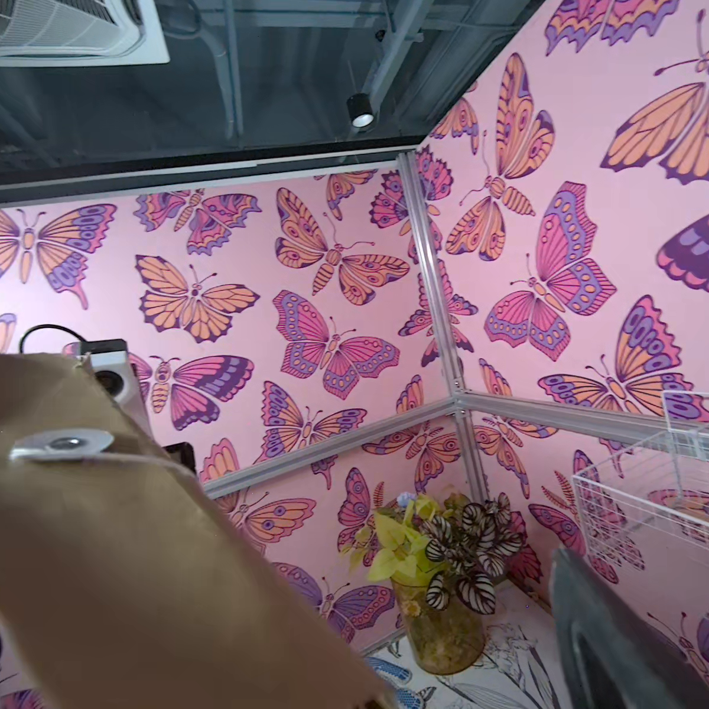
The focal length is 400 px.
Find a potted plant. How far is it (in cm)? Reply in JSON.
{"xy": [439, 547], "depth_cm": 63.2}
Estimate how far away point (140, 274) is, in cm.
75.4
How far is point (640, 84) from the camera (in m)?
0.44
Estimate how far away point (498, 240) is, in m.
0.71
